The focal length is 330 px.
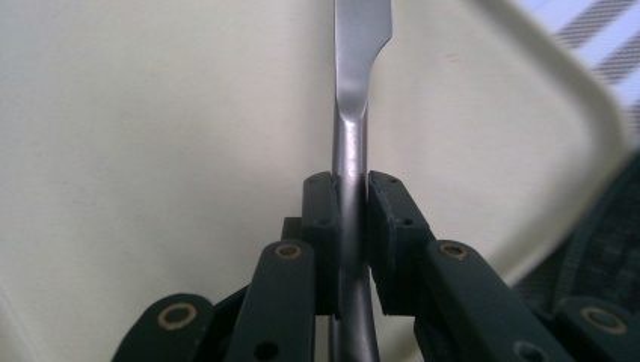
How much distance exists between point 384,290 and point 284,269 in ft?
0.088

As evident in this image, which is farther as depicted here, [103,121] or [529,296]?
[103,121]

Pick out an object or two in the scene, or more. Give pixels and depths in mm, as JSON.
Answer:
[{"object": "metal knife", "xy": [355, 91], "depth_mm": 114}]

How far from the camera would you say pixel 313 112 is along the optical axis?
0.492ft

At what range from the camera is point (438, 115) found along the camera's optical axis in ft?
0.476

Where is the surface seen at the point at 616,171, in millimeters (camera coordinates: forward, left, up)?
(118, -108, 3)

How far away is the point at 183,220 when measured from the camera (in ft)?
0.485

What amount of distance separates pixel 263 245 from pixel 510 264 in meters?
0.103

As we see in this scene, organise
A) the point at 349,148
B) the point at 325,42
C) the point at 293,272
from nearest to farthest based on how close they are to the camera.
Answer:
the point at 293,272, the point at 349,148, the point at 325,42

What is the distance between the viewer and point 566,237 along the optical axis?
13.2 cm

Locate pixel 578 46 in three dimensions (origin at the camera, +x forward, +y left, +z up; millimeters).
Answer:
(146, -117, 61)

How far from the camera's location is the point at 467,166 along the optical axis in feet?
0.463

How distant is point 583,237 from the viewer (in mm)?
115

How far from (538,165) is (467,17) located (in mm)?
74

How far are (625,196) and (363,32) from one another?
110 millimetres

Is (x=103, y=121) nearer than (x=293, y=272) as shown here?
No

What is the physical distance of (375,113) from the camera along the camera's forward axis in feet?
0.484

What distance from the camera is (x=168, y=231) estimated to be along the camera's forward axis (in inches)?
5.81
